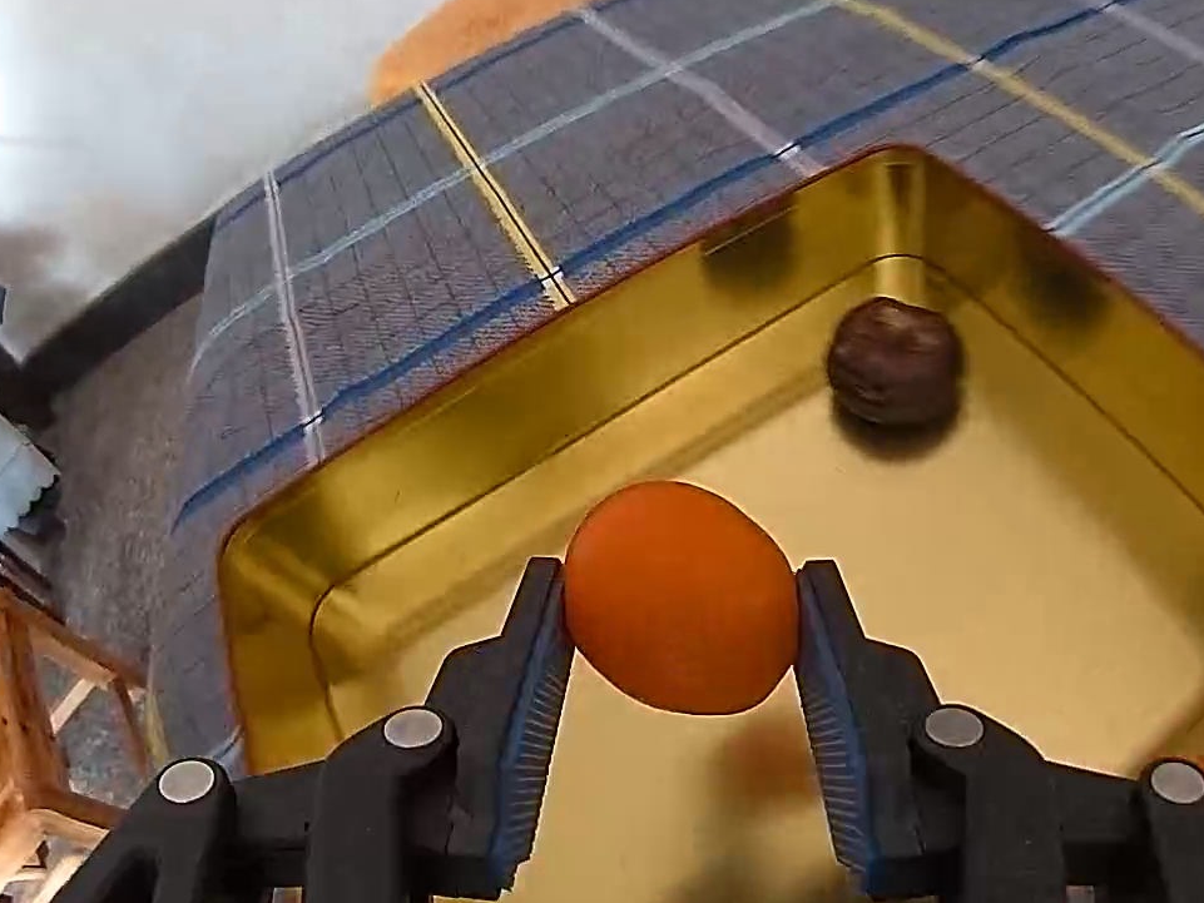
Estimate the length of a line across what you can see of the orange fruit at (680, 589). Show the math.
Real span ≈ 3.6 cm
Opposite edges: (680, 482), (680, 712)
Apparent span = 712 − 482 = 230 px
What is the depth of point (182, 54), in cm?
122.1
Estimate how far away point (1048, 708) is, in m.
0.156
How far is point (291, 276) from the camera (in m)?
0.338
